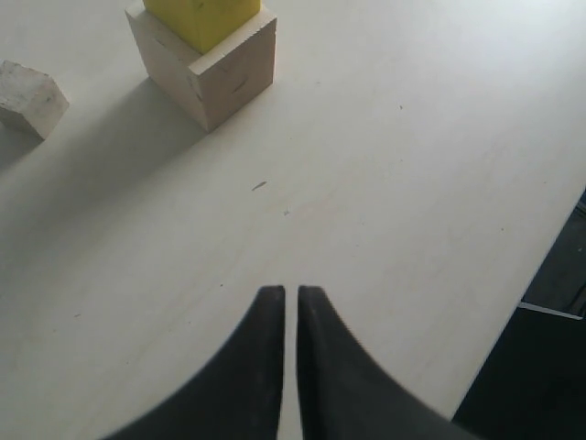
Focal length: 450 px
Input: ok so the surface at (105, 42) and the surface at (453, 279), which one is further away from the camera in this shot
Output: The surface at (105, 42)
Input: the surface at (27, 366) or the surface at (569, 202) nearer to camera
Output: The surface at (27, 366)
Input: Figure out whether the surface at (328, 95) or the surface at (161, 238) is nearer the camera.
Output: The surface at (161, 238)
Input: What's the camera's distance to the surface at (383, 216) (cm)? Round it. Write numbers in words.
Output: Thirty-seven centimetres
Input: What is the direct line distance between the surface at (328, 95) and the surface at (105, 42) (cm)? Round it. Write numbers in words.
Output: Twenty-one centimetres
